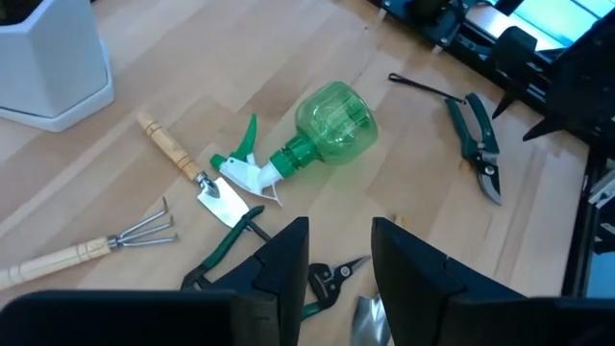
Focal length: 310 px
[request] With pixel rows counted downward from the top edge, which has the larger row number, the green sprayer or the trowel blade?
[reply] the trowel blade
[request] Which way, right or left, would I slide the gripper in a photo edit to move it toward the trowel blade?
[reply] right
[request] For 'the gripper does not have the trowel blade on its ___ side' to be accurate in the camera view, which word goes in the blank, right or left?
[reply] left
